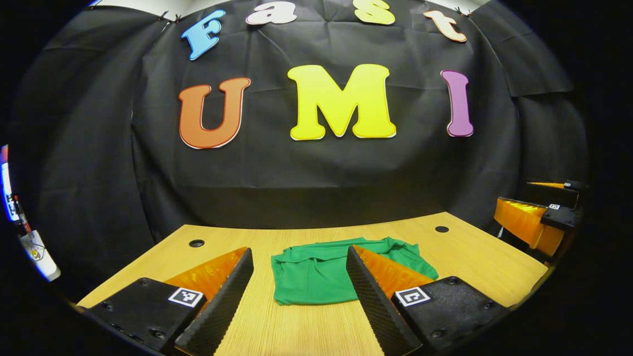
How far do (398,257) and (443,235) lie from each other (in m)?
0.23

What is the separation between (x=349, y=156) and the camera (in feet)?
1.75

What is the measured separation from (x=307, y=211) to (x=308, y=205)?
23 mm

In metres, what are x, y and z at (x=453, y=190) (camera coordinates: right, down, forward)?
(0.590, 0.062, 0.603)

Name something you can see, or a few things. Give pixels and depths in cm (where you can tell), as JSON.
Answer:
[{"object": "wooden worktop", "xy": [297, 336]}, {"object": "green shirt", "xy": [318, 275], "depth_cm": 36.4}]

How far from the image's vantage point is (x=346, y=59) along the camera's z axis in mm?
481

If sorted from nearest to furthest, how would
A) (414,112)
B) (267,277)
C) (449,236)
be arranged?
(267,277) < (449,236) < (414,112)

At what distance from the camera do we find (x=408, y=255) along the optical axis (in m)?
0.40

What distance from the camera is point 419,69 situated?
499mm

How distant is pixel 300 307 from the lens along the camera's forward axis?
265 millimetres

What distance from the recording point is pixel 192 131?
49.9cm

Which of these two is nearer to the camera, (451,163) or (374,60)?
(374,60)

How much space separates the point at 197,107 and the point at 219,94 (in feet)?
0.33

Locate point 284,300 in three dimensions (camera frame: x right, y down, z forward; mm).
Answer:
(-60, 280, 277)

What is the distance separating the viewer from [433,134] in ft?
1.81

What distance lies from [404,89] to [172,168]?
2.973ft

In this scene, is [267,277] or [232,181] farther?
[232,181]

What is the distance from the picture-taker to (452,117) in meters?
0.54
